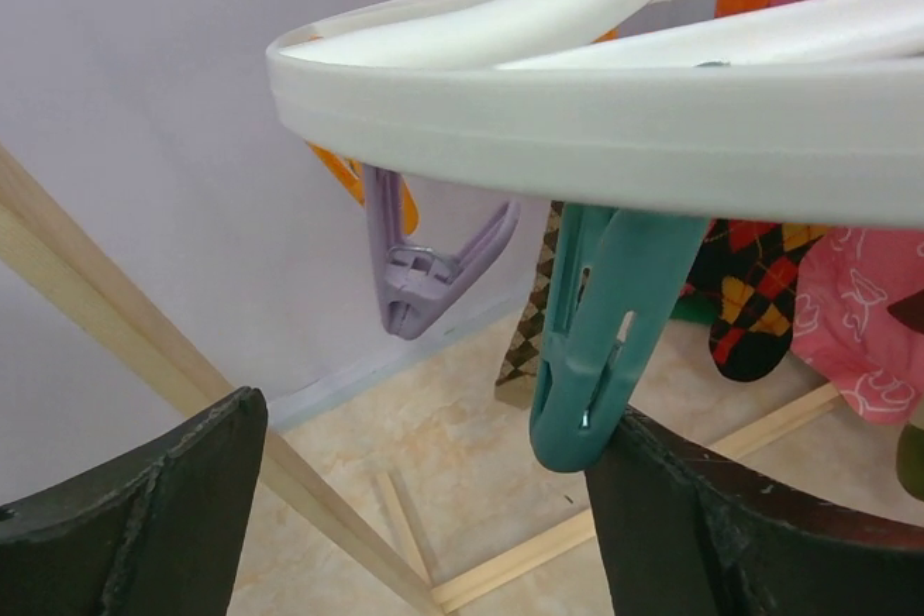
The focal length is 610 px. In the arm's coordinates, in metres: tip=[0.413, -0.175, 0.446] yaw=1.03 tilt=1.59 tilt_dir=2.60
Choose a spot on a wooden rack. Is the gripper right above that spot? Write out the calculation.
Wooden rack: at (24, 226)
Spot straight below the gripper: below the image
Gap right in the image: about -0.085 m
Gap up in the image: about 0.032 m
Image right, in the arm's axes = (cos(yaw), sin(yaw)) = (cos(1.03), sin(1.03)) = (0.515, 0.857)
Image up, in the arm's axes = (-sin(yaw), cos(yaw)) = (-0.857, 0.515)
Move = gap right * image right + gap up * image up = -0.085 * (0.515, 0.857) + 0.032 * (-0.857, 0.515) = (-0.071, -0.056) m
Goal = tip + move = (0.413, -0.175) + (-0.071, -0.056) = (0.342, -0.231) m
Length of the move = sqrt((-0.071)^2 + (-0.056)^2) = 0.090 m
Lined up (within 0.02 m)? 0.090 >= 0.02, so no
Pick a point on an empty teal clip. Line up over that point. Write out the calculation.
Empty teal clip: at (602, 339)
Spot straight below the gripper: below the image
Gap right in the image: about 0.042 m
Gap up in the image: about -0.018 m, ignoring height (the point only appears above the landing spot because of the viewpoint)
Image right, in the arm's axes = (cos(yaw), sin(yaw)) = (cos(1.03), sin(1.03)) = (0.515, 0.857)
Image up, in the arm's axes = (-sin(yaw), cos(yaw)) = (-0.857, 0.515)
Move = gap right * image right + gap up * image up = 0.042 * (0.515, 0.857) + (-0.018) * (-0.857, 0.515) = (0.037, 0.027) m
Goal = tip + move = (0.413, -0.175) + (0.037, 0.027) = (0.450, -0.148) m
Length of the move = sqrt(0.037^2 + 0.027^2) = 0.046 m
Lined up to begin with (within 0.02 m)? 0.046 >= 0.02, so no
